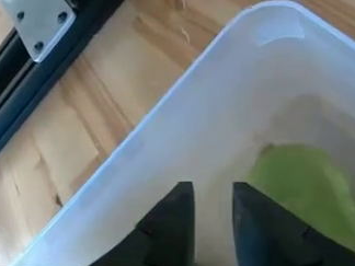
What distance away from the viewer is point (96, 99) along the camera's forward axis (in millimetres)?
261

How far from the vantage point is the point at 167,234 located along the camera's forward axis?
0.07 m

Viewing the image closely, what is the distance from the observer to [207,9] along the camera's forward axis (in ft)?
0.75

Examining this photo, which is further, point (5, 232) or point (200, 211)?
point (5, 232)

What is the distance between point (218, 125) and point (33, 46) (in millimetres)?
181

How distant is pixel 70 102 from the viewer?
277 mm

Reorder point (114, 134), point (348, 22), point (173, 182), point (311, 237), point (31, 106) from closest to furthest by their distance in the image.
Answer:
point (311, 237), point (348, 22), point (173, 182), point (114, 134), point (31, 106)

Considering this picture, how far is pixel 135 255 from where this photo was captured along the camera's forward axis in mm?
61

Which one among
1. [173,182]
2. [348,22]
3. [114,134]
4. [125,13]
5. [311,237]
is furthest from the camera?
[125,13]

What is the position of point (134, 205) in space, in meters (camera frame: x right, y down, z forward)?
(-0.025, 0.042, 0.207)

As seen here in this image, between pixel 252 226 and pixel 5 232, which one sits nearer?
pixel 252 226

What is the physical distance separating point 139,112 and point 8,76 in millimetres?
150

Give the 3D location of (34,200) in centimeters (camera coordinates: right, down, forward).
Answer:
(-10.7, 5.1, 26.6)

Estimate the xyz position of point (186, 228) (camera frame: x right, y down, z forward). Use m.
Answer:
(0.002, 0.020, 0.074)

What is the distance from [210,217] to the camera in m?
0.18

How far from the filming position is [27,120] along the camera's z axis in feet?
0.99

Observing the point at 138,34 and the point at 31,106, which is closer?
the point at 138,34

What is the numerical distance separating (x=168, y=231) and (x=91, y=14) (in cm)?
23.8

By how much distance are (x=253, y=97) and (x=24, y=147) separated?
20.2 centimetres

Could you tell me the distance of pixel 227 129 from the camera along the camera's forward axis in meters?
0.19

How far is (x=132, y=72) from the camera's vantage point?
248mm

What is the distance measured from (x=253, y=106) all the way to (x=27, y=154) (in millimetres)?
195
